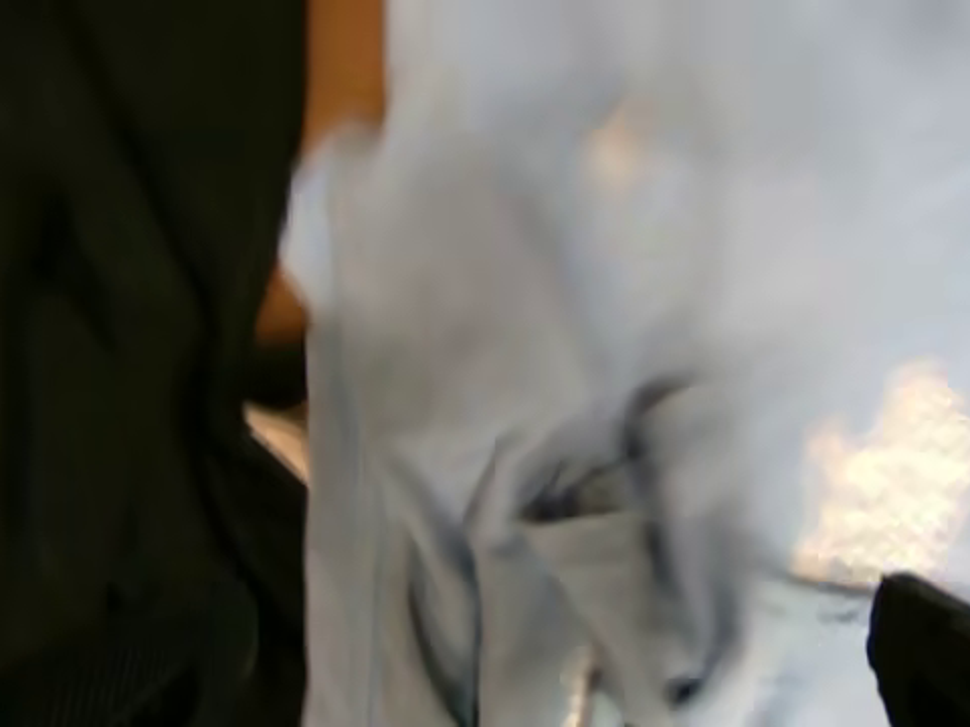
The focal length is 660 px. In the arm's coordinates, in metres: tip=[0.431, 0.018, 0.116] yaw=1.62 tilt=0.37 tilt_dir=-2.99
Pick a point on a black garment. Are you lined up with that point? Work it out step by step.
Black garment: at (108, 112)
Spot straight below the gripper: (574, 435)
Error right in the picture: about -0.142 m
Error up in the picture: about 0.100 m
Picture right, in the arm's axes = (cos(yaw), sin(yaw)) = (cos(1.62), sin(1.62)) = (-0.049, 0.999)
Picture up, in the arm's axes = (-sin(yaw), cos(yaw)) = (-0.999, -0.049)
Move = error right * picture right + error up * picture up = -0.142 * (-0.049, 0.999) + 0.100 * (-0.999, -0.049) = (-0.093, -0.147) m
New position = tip + move = (0.431, 0.018) + (-0.093, -0.147) = (0.338, -0.129) m
Distance to move = sqrt((-0.093)^2 + (-0.147)^2) = 0.174 m
Lined up (within 0.02 m)? 0.174 >= 0.02, so no
